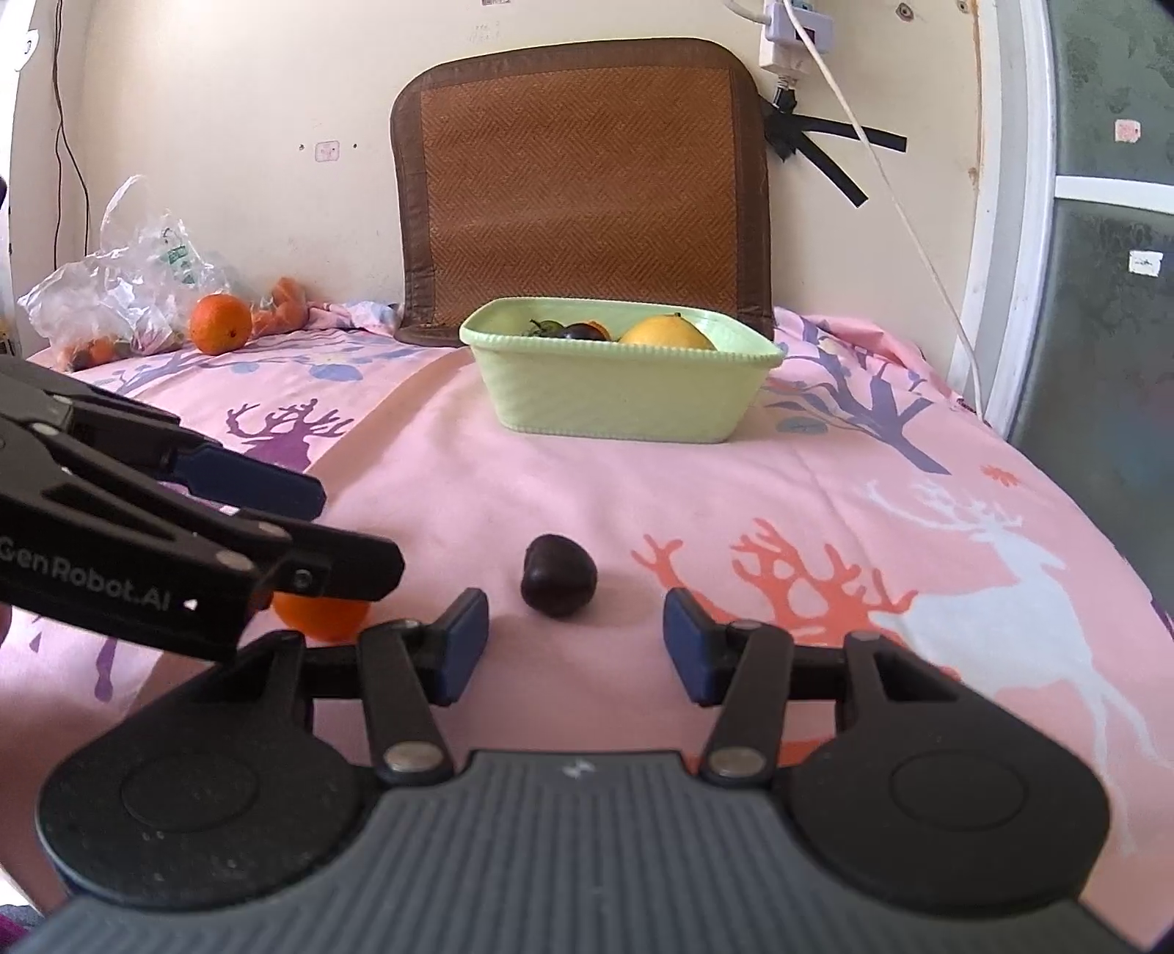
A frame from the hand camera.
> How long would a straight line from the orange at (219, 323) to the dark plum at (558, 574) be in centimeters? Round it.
about 46 centimeters
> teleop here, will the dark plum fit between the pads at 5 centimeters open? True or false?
true
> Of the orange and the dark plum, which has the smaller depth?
the dark plum
